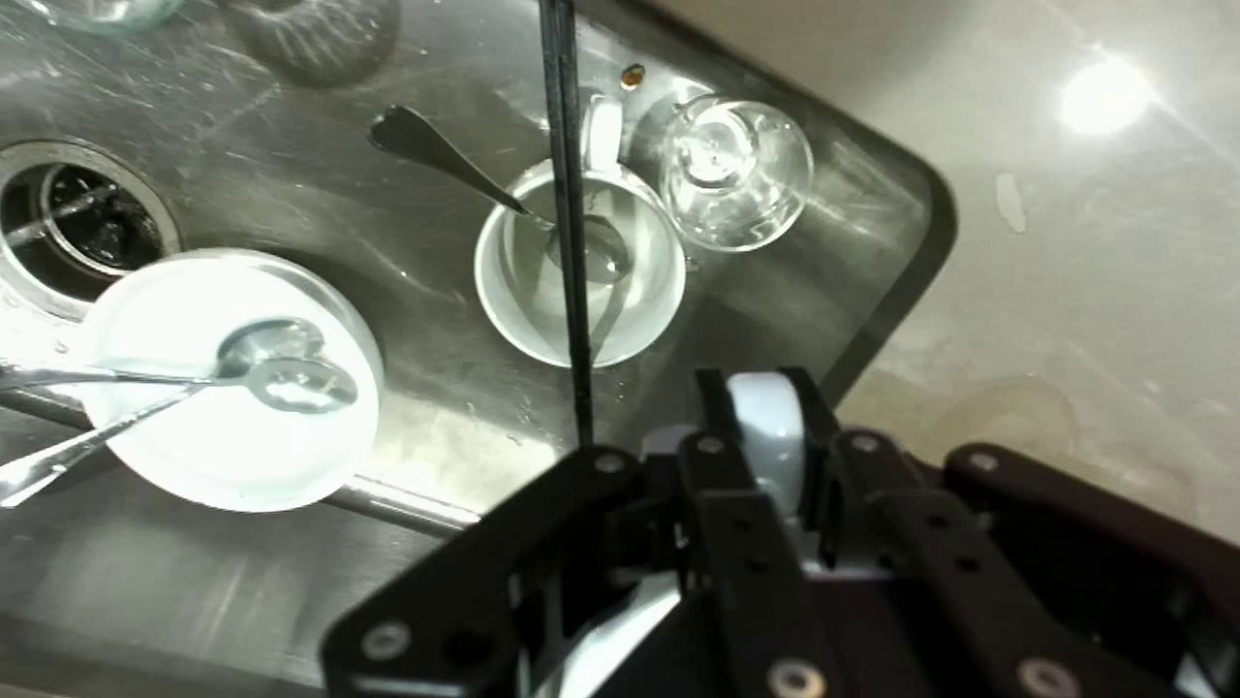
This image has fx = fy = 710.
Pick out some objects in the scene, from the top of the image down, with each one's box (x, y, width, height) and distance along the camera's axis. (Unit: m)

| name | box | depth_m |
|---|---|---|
| metal sink | [0, 0, 955, 695] | 0.405 |
| clear drinking glass | [660, 95, 154, 157] | 0.427 |
| metal spoon | [370, 106, 263, 178] | 0.286 |
| metal sink drain | [0, 142, 181, 179] | 0.434 |
| metal spoon | [0, 319, 356, 189] | 0.421 |

